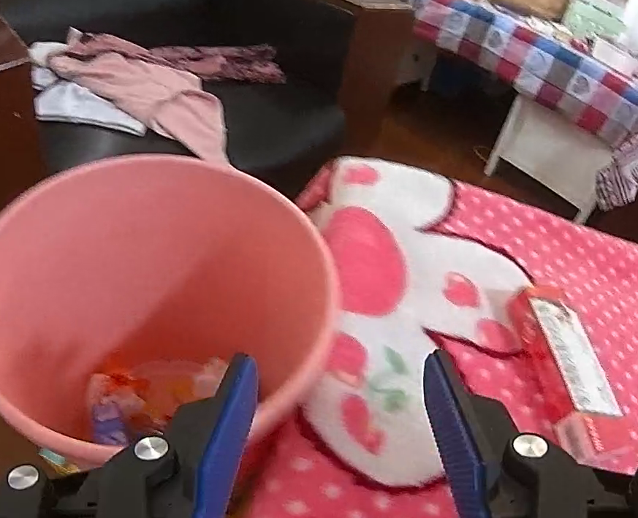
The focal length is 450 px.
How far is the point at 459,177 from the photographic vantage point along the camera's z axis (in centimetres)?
142.8

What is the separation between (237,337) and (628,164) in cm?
117.7

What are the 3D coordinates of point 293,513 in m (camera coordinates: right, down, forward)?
(-0.013, 0.116, 0.182)

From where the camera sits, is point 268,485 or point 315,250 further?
point 315,250

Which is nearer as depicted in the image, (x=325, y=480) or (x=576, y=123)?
(x=325, y=480)

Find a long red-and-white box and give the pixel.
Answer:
(566, 360)

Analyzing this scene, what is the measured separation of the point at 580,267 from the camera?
36.8cm

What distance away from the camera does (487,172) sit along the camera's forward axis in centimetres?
146.0

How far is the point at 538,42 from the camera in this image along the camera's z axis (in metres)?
1.100

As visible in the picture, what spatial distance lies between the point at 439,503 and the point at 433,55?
75.46 inches

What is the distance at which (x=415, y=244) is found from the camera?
0.336 meters

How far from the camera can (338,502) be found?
0.625ft

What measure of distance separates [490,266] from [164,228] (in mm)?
261

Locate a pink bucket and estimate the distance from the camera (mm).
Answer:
[143,294], 382 mm

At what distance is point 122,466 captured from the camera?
72 mm

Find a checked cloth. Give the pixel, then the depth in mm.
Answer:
(530, 45), 1117 mm

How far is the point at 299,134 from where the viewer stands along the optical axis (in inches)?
29.60

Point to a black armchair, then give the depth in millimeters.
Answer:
(155,4), 846 millimeters

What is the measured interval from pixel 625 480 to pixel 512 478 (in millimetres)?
25

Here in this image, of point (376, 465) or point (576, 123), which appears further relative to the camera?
point (576, 123)

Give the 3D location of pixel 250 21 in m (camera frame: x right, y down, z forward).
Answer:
(-0.156, -0.517, 0.882)
